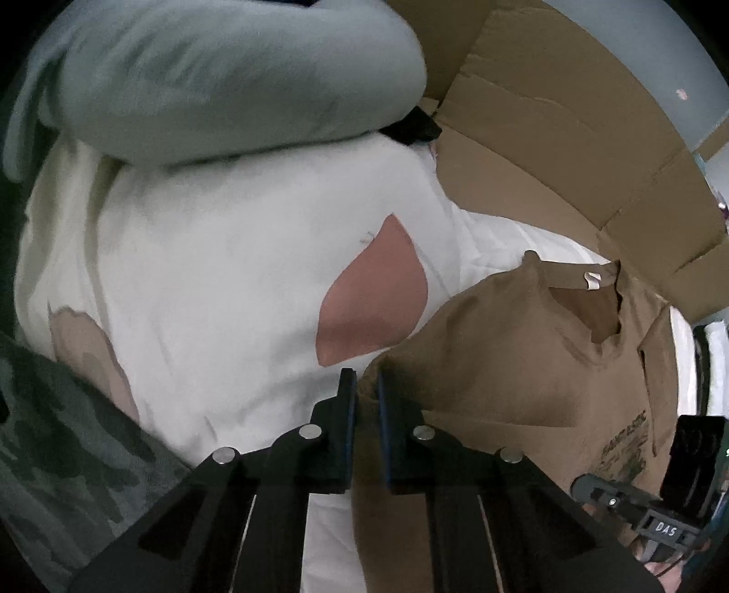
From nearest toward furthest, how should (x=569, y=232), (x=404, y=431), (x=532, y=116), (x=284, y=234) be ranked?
(x=404, y=431), (x=284, y=234), (x=532, y=116), (x=569, y=232)

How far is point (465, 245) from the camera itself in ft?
0.685

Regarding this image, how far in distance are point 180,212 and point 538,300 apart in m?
0.254

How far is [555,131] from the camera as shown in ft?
0.787

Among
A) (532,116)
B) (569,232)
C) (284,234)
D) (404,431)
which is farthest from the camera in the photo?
(569,232)

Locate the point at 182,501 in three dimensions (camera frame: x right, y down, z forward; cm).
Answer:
(-4.9, 5.2, 4.8)

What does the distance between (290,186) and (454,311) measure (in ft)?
0.374

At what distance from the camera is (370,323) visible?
5.14 inches

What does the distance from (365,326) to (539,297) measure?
16.3 centimetres

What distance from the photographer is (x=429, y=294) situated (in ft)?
0.484

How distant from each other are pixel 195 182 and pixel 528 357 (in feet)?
0.821

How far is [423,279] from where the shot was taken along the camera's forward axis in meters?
0.146

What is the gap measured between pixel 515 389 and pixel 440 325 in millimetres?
93

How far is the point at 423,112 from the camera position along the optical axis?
0.788ft

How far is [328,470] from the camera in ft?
0.235

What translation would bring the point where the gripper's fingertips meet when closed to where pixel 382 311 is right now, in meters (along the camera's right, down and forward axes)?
(0.008, -0.032, 0.003)

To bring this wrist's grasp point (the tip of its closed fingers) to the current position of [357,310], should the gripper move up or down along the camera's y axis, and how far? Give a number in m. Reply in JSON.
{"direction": "up", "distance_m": 0.033}

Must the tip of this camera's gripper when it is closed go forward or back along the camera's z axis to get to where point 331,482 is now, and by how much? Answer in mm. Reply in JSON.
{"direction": "back", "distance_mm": 63}

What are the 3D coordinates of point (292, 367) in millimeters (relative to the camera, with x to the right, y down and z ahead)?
(-32, 26, 116)

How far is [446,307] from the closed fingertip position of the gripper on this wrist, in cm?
6.4

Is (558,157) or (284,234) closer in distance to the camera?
(284,234)

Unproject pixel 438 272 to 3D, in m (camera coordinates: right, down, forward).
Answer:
(0.042, -0.019, 0.154)

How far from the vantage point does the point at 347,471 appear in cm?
7.2

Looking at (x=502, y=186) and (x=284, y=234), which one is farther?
(x=502, y=186)

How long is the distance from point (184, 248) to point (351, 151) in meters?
0.096

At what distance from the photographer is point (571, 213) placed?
0.322m

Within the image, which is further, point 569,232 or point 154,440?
point 569,232
